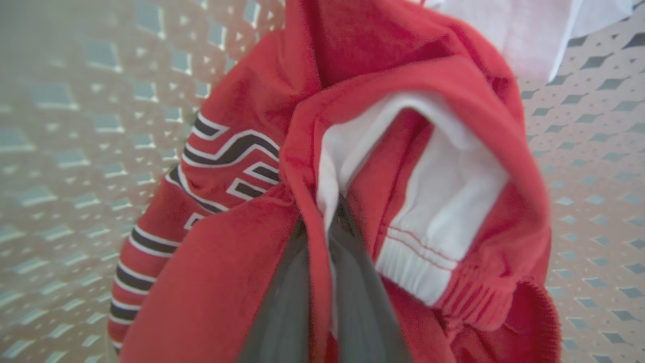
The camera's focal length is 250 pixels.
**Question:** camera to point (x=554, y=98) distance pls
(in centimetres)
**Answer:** 11.4 cm

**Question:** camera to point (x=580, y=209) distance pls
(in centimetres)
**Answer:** 13.4 cm

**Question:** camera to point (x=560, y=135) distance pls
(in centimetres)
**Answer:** 12.3 cm

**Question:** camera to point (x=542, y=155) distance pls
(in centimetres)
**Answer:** 13.5 cm

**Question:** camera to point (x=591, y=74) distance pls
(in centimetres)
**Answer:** 9.9 cm

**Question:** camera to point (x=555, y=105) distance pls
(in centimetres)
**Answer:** 11.6 cm

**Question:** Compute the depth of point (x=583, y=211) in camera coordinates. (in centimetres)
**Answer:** 13.3 cm

